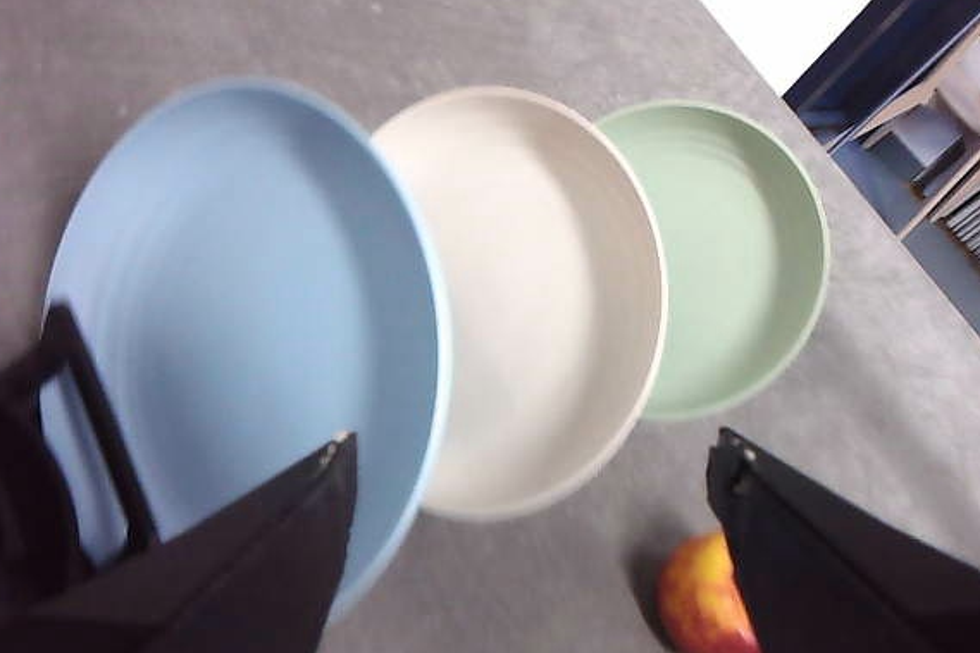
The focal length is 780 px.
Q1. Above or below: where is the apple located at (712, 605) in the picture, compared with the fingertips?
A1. below

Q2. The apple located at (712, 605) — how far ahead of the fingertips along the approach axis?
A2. 20.4 centimeters

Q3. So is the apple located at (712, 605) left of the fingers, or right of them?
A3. right

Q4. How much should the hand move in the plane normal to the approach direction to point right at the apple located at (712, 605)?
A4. 8.9 centimeters right, then 21.4 centimeters down

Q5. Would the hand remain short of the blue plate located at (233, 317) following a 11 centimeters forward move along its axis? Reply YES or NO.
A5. YES

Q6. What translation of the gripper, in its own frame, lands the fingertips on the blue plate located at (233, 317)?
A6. 12.1 centimeters left, then 4.5 centimeters down, then 17.6 centimeters forward

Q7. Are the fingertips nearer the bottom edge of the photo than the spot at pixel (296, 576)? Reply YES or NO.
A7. NO

